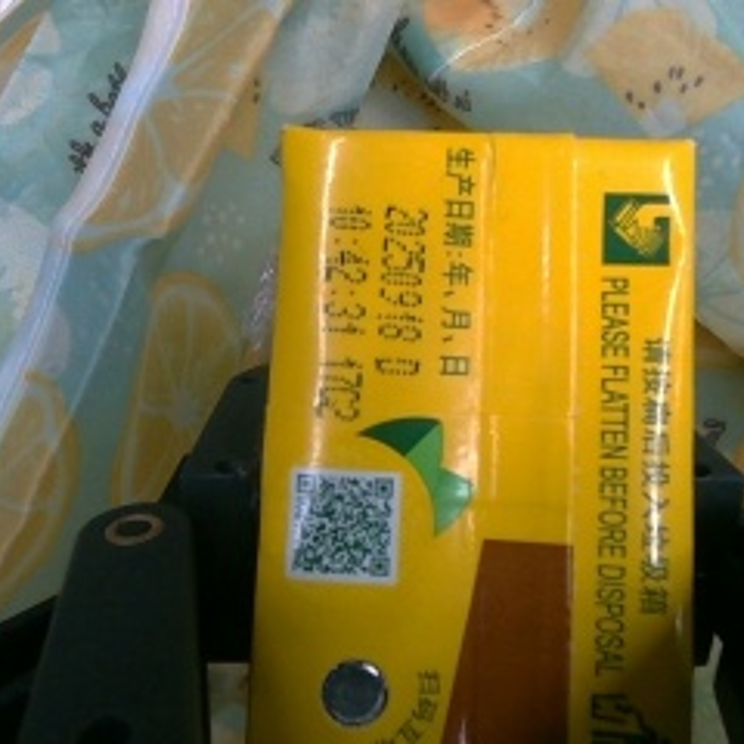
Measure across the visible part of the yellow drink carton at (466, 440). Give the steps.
Real size ~ 3.4 cm
Endpoints: (264, 435), (692, 446)
Size in pixels = sqrt((692 - 264)**2 + (446 - 435)**2) = 428 px
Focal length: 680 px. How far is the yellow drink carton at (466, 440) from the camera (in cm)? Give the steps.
Distance = focal length * real size / size in pixels = 680 * 3.4 / 428 = 5.4 cm
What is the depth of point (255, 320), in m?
0.132
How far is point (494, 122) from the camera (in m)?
0.135
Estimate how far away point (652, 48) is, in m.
0.120
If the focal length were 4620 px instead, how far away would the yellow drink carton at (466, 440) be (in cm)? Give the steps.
Distance = focal length * real size / size in pixels = 4620 * 3.4 / 428 = 36.7 cm
